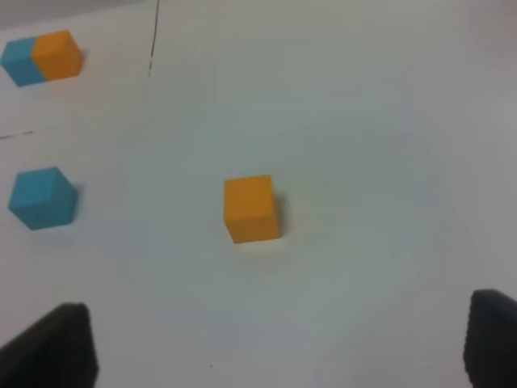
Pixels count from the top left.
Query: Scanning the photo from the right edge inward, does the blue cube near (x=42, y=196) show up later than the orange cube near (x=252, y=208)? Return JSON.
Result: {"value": "yes"}
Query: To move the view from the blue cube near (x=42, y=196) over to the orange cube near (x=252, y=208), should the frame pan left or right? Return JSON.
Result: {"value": "right"}
